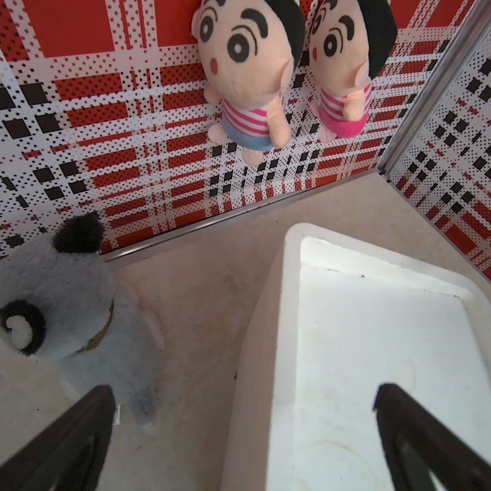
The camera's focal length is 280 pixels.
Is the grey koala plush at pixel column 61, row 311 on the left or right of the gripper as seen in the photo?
left
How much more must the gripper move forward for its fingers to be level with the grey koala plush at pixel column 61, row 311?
13.2 centimetres more.
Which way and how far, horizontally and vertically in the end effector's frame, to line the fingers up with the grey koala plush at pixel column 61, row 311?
Shift 16.4 centimetres to the left and 7.5 centimetres down.
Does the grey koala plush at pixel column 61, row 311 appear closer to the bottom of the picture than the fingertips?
No.
